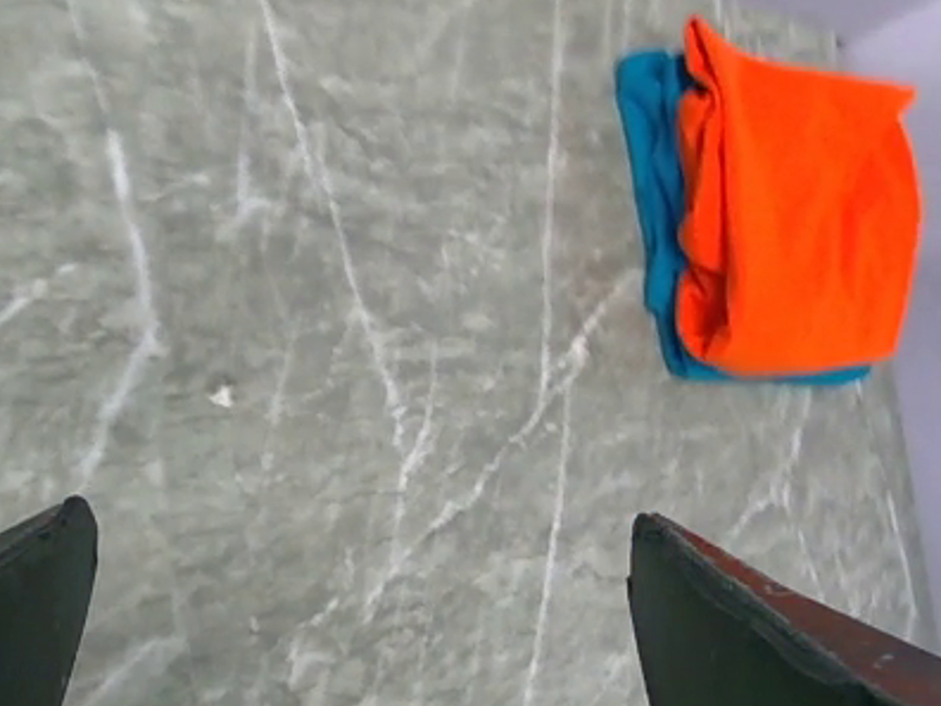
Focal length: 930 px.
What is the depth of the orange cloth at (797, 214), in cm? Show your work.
Actual size ≈ 20.4 cm
Opposite edges: (795, 372), (799, 68)
Size in the image = sqrt((799 - 795)^2 + (372 - 68)^2) = 304 px
Depth = focal length * actual size / size in the image = 930 * 20.4 / 304 = 62.4 cm
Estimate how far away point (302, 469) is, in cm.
44.3
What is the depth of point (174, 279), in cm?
41.9
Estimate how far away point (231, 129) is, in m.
0.446
